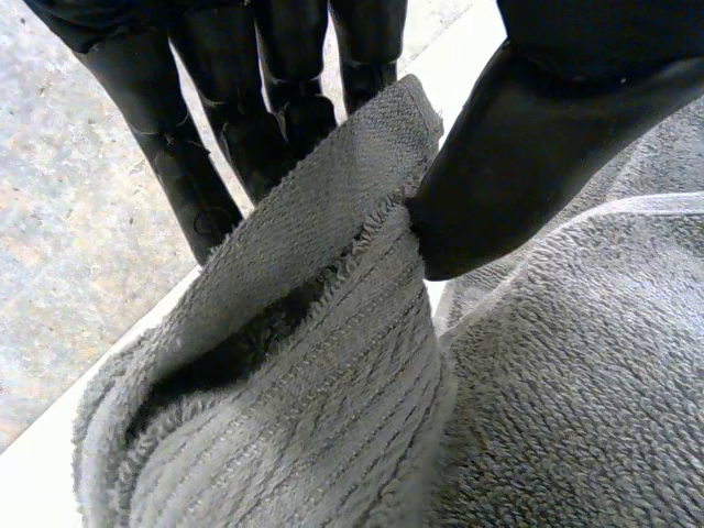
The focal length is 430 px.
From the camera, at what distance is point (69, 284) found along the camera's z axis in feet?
1.70

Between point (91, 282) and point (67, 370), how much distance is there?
11.5 cm

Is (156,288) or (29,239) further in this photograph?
(156,288)

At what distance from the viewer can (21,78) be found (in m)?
0.46

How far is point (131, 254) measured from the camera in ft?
1.80

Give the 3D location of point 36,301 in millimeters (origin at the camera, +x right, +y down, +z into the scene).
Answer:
(-370, 40, 501)

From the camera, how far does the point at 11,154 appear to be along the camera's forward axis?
1.517ft

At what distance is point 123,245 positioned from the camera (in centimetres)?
54.1

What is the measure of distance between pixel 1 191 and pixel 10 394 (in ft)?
0.78

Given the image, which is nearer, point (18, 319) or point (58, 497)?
point (58, 497)

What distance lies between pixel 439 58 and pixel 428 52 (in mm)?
69

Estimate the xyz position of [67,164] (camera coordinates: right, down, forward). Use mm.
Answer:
(-328, -119, 492)

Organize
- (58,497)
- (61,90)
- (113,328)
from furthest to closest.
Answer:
(113,328) → (61,90) → (58,497)

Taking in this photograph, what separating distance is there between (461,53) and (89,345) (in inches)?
25.56

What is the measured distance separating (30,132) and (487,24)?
0.64 meters

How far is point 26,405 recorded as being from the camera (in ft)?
1.69

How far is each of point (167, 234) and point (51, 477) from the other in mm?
295

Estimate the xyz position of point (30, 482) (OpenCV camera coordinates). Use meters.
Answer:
(-0.322, 0.214, 0.427)

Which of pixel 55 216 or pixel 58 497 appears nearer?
pixel 58 497

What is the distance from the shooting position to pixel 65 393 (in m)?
0.53

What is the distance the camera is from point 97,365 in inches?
21.26

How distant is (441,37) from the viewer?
743 mm

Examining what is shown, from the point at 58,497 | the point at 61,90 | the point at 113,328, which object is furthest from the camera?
the point at 113,328
